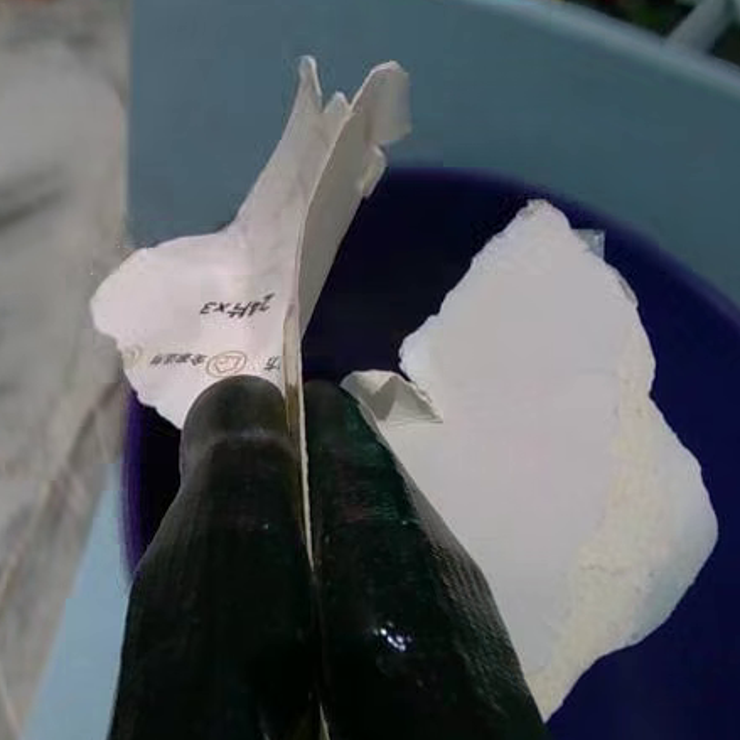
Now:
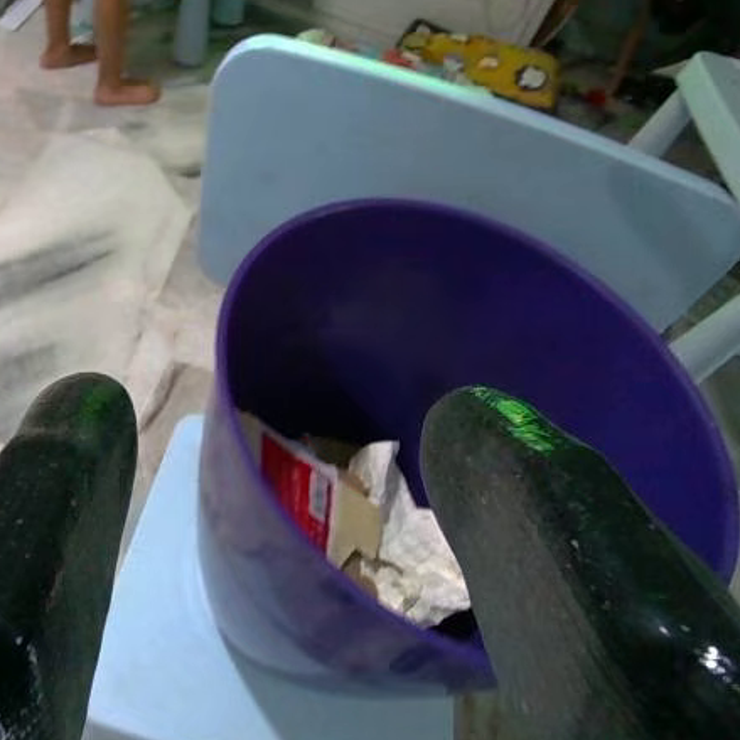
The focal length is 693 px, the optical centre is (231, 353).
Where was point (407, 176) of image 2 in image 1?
[416, 130]
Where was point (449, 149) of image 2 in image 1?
[480, 91]
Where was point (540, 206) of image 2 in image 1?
[607, 172]
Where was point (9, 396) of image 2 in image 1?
out of view
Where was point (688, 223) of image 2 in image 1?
out of view
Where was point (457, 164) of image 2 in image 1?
[491, 113]
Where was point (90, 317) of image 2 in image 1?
[35, 275]
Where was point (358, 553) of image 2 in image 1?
hidden
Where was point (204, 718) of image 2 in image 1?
out of view
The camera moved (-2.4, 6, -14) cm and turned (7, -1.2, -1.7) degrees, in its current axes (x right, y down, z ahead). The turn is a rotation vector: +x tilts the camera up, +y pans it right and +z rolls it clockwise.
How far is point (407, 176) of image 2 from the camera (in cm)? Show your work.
Same point in image 1: (416, 130)
Lens distortion: small
Corrected for the turn = (416, 130) rotated by (-7, 1.2, 1.7) degrees = (431, 225)
Shift in y = 225 - 176 = 49 px
Pixels from centre = 225 - 353 = -128 px
Depth = (focal length * move down - pixels from centre * move ahead) / shift = (693 * 6 - (-128) * (-14)) / 49 = (4158 - 1792) / 49 = 2366 / 49 = 48.3 cm
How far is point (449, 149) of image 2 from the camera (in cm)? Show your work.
Same point in image 1: (480, 91)
Lens distortion: small
Corrected for the turn = (480, 91) rotated by (-7, 1.2, 1.7) degrees = (493, 190)
Shift in x = 493 - 449 = 44 px
Pixels from centre = 493 - 231 = 262 px
Depth = (focal length * move right - pixels from centre * move ahead) / shift = (693 * (-2.4) - 262 * (-14)) / 44 = (-1663.2 - (-3668)) / 44 = 2004.8 / 44 = 45.6 cm
